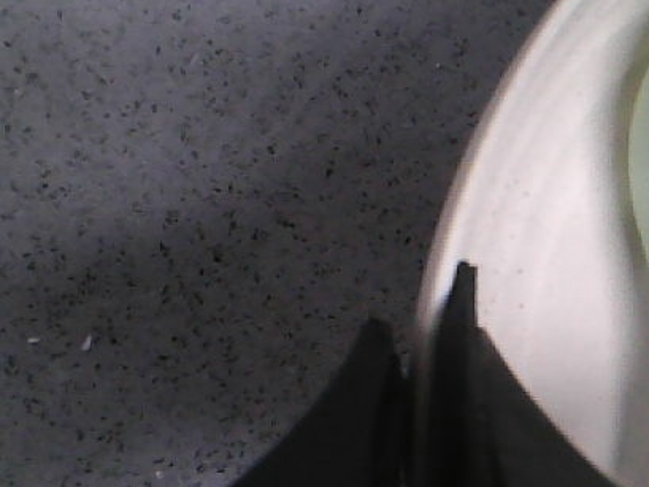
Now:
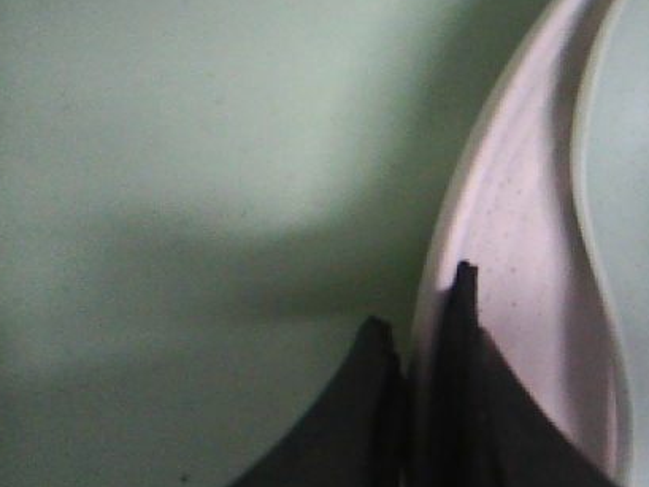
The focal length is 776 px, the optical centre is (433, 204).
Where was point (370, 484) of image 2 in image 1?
on the gripper
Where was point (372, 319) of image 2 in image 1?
on the gripper
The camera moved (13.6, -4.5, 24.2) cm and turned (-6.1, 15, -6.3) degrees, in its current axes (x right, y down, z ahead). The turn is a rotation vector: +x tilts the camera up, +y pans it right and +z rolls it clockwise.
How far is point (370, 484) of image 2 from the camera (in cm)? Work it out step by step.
In image 1: it moves with the camera, so can't triangulate
Estimated depth ≈ 7.9 cm
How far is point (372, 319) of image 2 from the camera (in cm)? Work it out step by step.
In image 1: it moves with the camera, so can't triangulate
Estimated depth ≈ 12.3 cm
